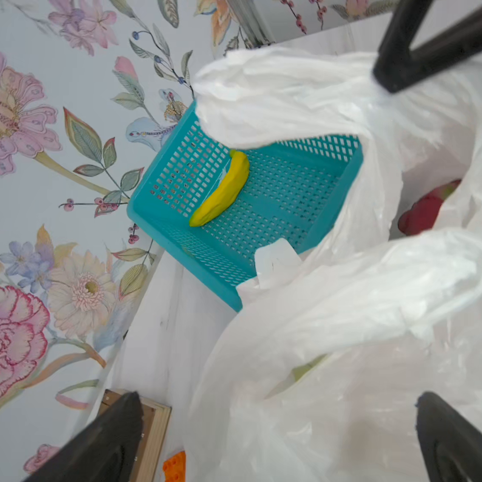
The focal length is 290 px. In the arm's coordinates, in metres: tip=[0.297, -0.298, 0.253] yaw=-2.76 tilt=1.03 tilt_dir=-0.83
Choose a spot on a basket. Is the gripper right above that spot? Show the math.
Basket: at (287, 204)
Going straight down, the gripper lands at: (404, 404)
Gap right in the image ≈ -0.120 m
Gap up in the image ≈ 0.262 m
Image right, in the arm's axes = (cos(yaw), sin(yaw)) = (cos(-2.76), sin(-2.76)) = (-0.928, -0.372)
Image up, in the arm's axes = (-sin(yaw), cos(yaw)) = (0.372, -0.928)
Move = gap right * image right + gap up * image up = -0.120 * (-0.928, -0.372) + 0.262 * (0.372, -0.928) = (0.209, -0.198) m
Target = tip + move = (0.297, -0.298) + (0.209, -0.198) = (0.506, -0.496) m
Length of the move = sqrt(0.209^2 + (-0.198)^2) = 0.288 m
Lined up (within 0.02 m)? 0.288 >= 0.02, so no
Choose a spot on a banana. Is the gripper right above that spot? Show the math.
Banana: at (219, 200)
Going straight down, the gripper lands at: (404, 404)
Gap right in the image ≈ -0.233 m
Gap up in the image ≈ 0.291 m
Image right, in the arm's axes = (cos(yaw), sin(yaw)) = (cos(-2.76), sin(-2.76)) = (-0.928, -0.372)
Image up, in the arm's axes = (-sin(yaw), cos(yaw)) = (0.372, -0.928)
Move = gap right * image right + gap up * image up = -0.233 * (-0.928, -0.372) + 0.291 * (0.372, -0.928) = (0.324, -0.183) m
Target = tip + move = (0.297, -0.298) + (0.324, -0.183) = (0.621, -0.481) m
Length of the move = sqrt(0.324^2 + (-0.183)^2) = 0.372 m
Lined up (within 0.02 m)? 0.372 >= 0.02, so no
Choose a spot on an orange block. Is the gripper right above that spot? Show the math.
Orange block: at (174, 464)
Going straight down, the gripper lands at: (404, 404)
Gap right in the image ≈ -0.284 m
Gap up in the image ≈ -0.062 m
Image right, in the arm's axes = (cos(yaw), sin(yaw)) = (cos(-2.76), sin(-2.76)) = (-0.928, -0.372)
Image up, in the arm's axes = (-sin(yaw), cos(yaw)) = (0.372, -0.928)
Move = gap right * image right + gap up * image up = -0.284 * (-0.928, -0.372) + (-0.062) * (0.372, -0.928) = (0.240, 0.163) m
Target = tip + move = (0.297, -0.298) + (0.240, 0.163) = (0.537, -0.135) m
Length of the move = sqrt(0.240^2 + 0.163^2) = 0.290 m
Lined up (within 0.02 m)? 0.290 >= 0.02, so no
